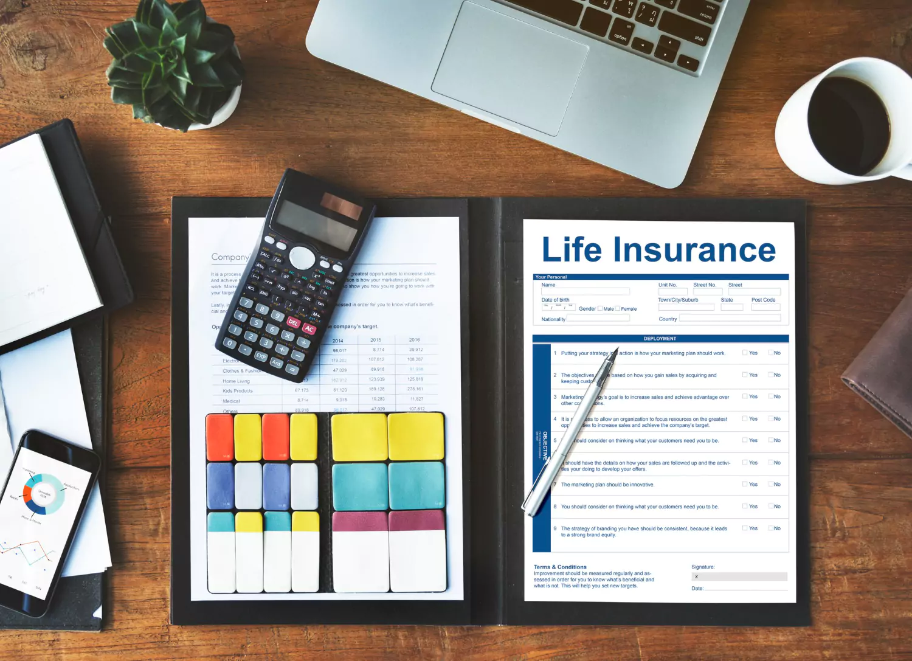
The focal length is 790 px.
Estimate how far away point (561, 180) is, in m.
0.619
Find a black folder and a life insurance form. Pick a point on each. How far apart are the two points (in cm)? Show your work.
Black folder: pixel (485, 425), depth ≈ 61.9 cm
Life insurance form: pixel (662, 411), depth ≈ 61.5 cm
Difference across the image ≈ 13.8 cm
Depth difference = 61.9 − 61.5 = 0.4 cm
Straight-line distance = √(difference across the image² + depth difference²) = √(13.8² + 0.4²) = 13.8 cm
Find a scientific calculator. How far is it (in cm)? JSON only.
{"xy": [293, 276], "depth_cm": 60.2}
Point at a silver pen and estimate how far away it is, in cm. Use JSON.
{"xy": [568, 439], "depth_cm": 61.0}
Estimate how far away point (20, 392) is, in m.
0.613
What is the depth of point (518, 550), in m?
0.613
